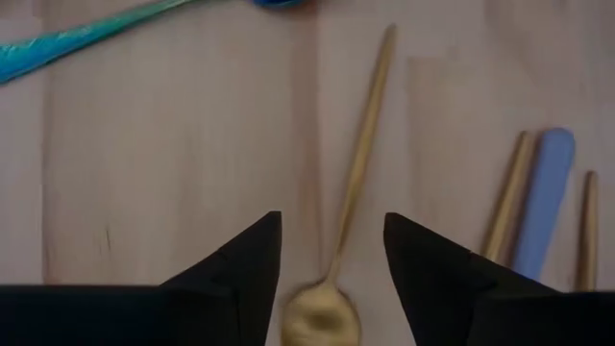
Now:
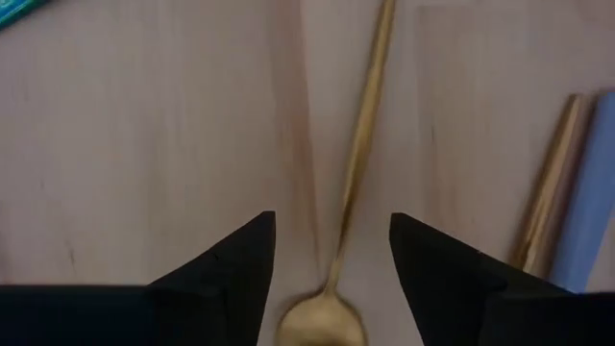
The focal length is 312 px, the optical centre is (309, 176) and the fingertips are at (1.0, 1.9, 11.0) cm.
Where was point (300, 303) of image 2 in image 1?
[304, 290]
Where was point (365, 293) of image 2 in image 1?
[360, 287]
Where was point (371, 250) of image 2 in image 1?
[367, 254]
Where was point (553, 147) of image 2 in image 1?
[510, 171]
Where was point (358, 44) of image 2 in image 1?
[364, 85]
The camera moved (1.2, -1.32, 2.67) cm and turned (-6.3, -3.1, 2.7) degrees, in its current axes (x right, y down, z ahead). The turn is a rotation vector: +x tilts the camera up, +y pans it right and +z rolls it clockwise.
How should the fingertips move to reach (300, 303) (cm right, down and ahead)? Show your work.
Same point in image 1: (304, 290)
Lens distortion: small
Without the rotation = (304, 290) rotated by (6.3, 3.1, -2.7) degrees = (325, 252)
Parallax in y = 252 - 303 = -51 px
Pixels from centre = 252 - 176 = 76 px
Depth = (focal length · move down - pixels from centre · move ahead) / parallax = (312 · (-1.32) - 76 · 2.67) / (-51) = (-411.84 - 202.92) / (-51) = -614.76 / (-51) = 12.1 cm
Right of the camera = (x - centre x) · depth / focal length = (300 - 309) · 12.1 / 312 = -0.3 cm
Down from the camera = (y - centre y) · depth / focal length = (303 - 176) · 12.1 / 312 = 4.9 cm
Offset = (right, down, depth) - fingertips = (-0.3, 4.9, 12.1) - (1.0, 1.9, 11.0) = (-1.3, 3.0, 1.1) cm
Is that point where the fingertips would close? no
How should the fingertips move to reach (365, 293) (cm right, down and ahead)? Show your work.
Same point in image 1: (360, 287)
Lens distortion: small
Without the rotation = (360, 287) rotated by (6.3, 3.1, -2.7) degrees = (380, 248)
Parallax in y = 248 - 293 = -45 px
Pixels from centre = 248 - 176 = 72 px
Depth = (focal length · move down - pixels from centre · move ahead) / parallax = (312 · (-1.32) - 72 · 2.67) / (-45) = (-411.84 - 192.24) / (-45) = -604.08 / (-45) = 13.4 cm
Right of the camera = (x - centre x) · depth / focal length = (365 - 309) · 13.4 / 312 = 2.4 cm
Down from the camera = (y - centre y) · depth / focal length = (293 - 176) · 13.4 / 312 = 5.0 cm
Offset = (right, down, depth) - fingertips = (2.4, 5.0, 13.4) - (1.0, 1.9, 11.0) = (1.4, 3.1, 2.4) cm
Is that point where the fingertips would close? no
